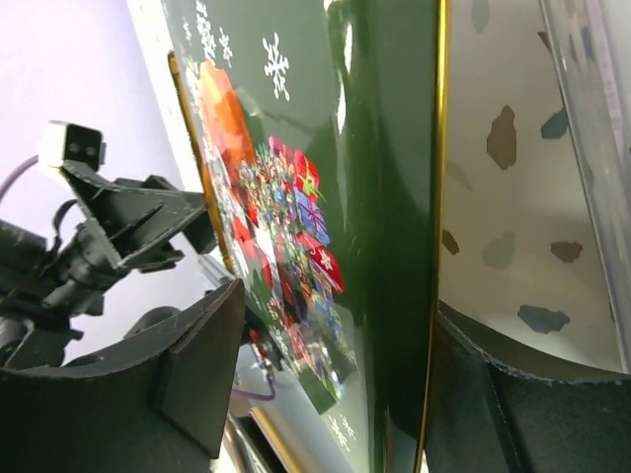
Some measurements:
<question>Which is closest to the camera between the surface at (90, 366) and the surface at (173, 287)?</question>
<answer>the surface at (90, 366)</answer>
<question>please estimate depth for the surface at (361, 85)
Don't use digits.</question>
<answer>seventy-three millimetres</answer>
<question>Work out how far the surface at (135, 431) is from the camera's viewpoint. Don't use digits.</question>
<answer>sixty-four millimetres</answer>
